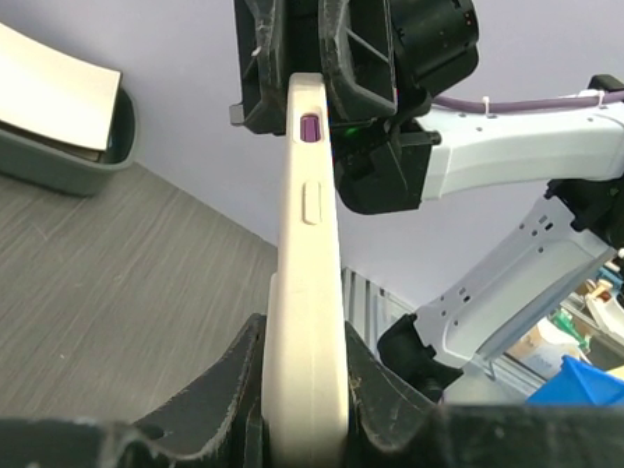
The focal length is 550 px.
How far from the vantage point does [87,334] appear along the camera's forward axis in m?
0.522

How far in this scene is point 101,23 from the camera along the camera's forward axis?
77.5 centimetres

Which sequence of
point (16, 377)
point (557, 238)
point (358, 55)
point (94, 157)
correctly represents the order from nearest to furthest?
point (358, 55)
point (16, 377)
point (557, 238)
point (94, 157)

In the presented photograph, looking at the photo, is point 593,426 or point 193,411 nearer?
point 593,426

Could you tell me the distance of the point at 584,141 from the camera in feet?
1.387

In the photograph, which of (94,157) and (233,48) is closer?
(94,157)

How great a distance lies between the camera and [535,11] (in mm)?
712

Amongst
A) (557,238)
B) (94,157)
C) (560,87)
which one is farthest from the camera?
(560,87)

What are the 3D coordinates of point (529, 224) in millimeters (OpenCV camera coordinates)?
(209, -9, 525)

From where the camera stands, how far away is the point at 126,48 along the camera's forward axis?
0.788 metres

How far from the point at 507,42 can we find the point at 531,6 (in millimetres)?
50

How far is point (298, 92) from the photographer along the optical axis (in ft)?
0.559

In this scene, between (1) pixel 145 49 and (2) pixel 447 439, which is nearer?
(2) pixel 447 439

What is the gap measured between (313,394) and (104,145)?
642 millimetres

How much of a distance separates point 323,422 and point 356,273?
85.8 cm

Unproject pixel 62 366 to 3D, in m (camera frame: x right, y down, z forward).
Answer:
(-0.222, 0.118, 0.480)

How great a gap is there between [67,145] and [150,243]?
14.7 cm

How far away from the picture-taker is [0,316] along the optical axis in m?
0.483

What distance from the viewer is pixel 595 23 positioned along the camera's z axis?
0.712 m

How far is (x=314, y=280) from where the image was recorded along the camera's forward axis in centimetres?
9.6

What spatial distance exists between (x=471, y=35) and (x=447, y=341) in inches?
12.51

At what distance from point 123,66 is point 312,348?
31.80 inches

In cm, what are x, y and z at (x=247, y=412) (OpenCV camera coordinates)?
(-1.0, 2.7, 8.2)
